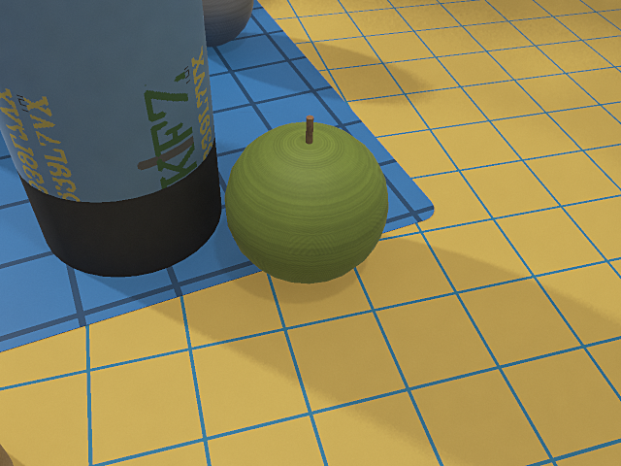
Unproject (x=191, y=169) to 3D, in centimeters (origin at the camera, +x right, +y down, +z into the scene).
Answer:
(-4.4, -2.3, 21.8)

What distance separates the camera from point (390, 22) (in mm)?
398

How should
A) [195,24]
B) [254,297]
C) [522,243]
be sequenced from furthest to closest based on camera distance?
1. [522,243]
2. [254,297]
3. [195,24]

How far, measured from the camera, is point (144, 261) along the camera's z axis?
231 millimetres

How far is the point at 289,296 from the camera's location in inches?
9.09

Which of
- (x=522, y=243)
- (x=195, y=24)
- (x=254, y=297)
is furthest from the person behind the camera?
(x=522, y=243)

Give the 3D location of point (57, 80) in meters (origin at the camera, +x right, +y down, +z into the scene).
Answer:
(-0.073, -0.044, 0.172)

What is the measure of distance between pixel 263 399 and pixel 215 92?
0.191m

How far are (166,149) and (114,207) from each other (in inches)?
1.11

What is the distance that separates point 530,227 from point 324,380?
0.121 metres

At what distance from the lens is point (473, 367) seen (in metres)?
0.211

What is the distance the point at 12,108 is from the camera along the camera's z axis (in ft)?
0.603

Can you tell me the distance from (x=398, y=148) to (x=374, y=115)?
3.0cm

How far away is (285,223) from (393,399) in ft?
0.229

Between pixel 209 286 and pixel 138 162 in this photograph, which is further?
pixel 209 286

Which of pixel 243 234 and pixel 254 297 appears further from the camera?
pixel 254 297

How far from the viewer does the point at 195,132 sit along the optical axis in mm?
212

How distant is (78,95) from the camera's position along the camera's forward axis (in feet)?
0.578

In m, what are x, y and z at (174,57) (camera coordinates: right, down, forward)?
(-0.043, -0.055, 0.186)

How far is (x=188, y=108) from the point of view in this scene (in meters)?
0.202

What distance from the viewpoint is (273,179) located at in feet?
0.653

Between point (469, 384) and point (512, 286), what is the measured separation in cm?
5.2

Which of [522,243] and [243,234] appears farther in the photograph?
[522,243]
